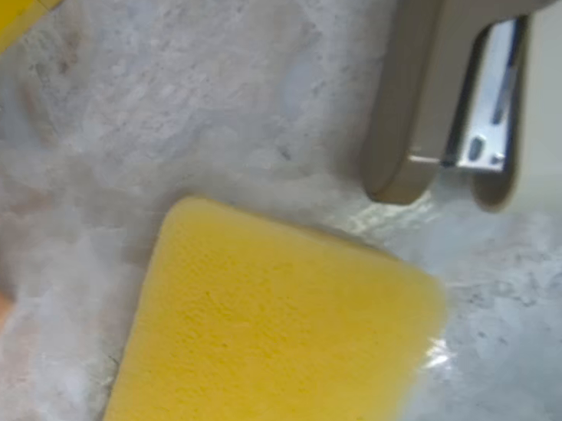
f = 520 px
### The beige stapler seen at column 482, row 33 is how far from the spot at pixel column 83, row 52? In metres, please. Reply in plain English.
About 0.096 m, straight-line.

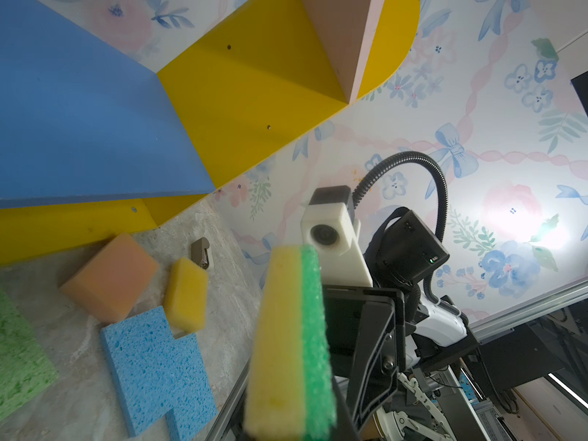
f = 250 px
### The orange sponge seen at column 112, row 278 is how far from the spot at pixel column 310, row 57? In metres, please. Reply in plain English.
About 0.397 m, straight-line.

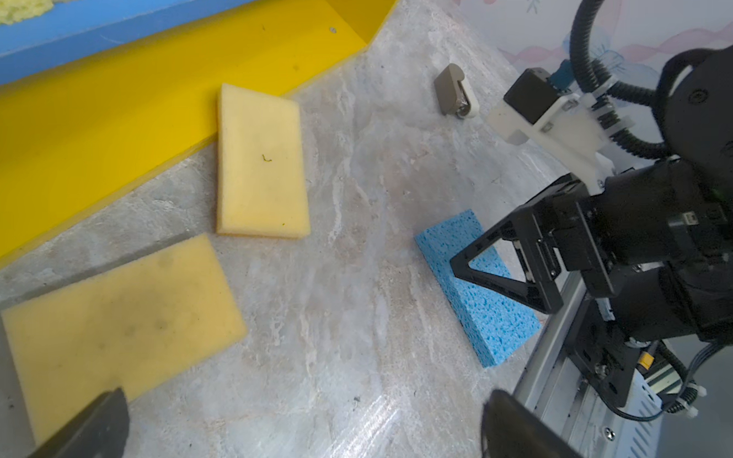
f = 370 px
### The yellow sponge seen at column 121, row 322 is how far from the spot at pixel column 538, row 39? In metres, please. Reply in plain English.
About 0.721 m, straight-line.

